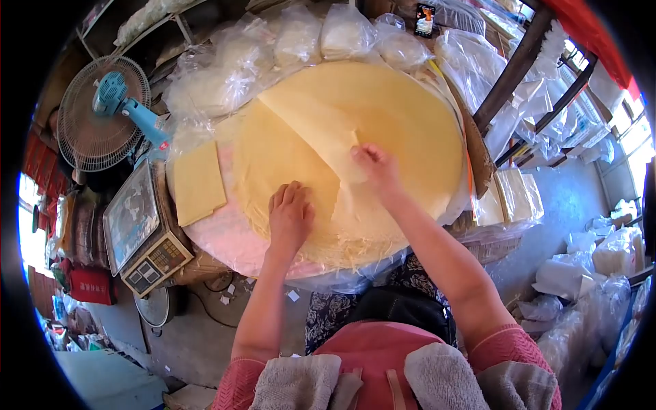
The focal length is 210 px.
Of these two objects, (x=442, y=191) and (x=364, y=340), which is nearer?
(x=364, y=340)

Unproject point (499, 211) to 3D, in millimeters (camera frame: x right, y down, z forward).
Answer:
(565, 11, 593)

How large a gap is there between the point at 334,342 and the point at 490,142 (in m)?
0.627

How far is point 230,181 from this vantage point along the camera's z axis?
0.452m

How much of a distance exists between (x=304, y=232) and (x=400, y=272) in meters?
0.277

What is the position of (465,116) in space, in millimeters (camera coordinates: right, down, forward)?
(335, -245, 450)

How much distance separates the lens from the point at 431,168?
42.4 cm

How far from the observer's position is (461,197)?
46.7cm

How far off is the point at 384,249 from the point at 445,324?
21.2 cm

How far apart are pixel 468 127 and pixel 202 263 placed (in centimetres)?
78.0

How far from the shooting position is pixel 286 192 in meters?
0.395

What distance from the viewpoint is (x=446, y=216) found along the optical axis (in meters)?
0.456

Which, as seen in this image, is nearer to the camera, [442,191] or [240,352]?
[240,352]

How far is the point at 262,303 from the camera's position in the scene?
30.7cm

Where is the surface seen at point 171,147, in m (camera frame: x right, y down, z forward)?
(-0.503, -0.184, 0.459)

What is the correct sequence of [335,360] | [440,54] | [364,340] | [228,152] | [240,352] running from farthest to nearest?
[440,54] → [228,152] → [364,340] → [240,352] → [335,360]

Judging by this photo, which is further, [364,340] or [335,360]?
[364,340]

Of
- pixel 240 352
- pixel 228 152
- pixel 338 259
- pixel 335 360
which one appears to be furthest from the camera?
pixel 228 152

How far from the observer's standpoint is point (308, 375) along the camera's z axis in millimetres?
194

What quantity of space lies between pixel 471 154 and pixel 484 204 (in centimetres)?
24.2

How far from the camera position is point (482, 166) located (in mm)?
420

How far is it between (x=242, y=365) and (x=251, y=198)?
0.333m

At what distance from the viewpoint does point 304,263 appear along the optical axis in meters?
0.417
